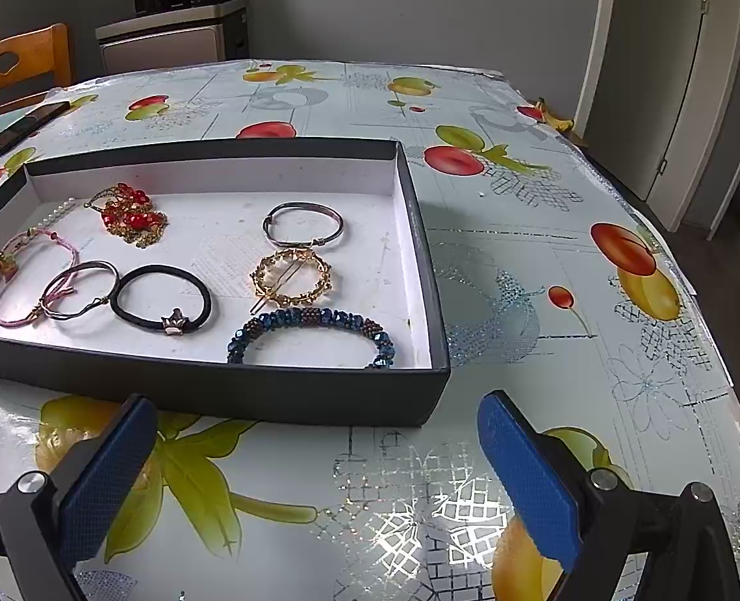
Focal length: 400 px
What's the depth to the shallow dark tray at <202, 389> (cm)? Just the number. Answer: 12.8
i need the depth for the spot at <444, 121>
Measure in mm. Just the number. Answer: 377
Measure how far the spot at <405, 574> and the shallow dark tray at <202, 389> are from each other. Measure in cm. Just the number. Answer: 9.7
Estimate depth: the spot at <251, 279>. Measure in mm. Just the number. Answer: 198
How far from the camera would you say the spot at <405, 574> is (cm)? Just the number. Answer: 11.3
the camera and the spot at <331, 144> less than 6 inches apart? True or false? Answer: False
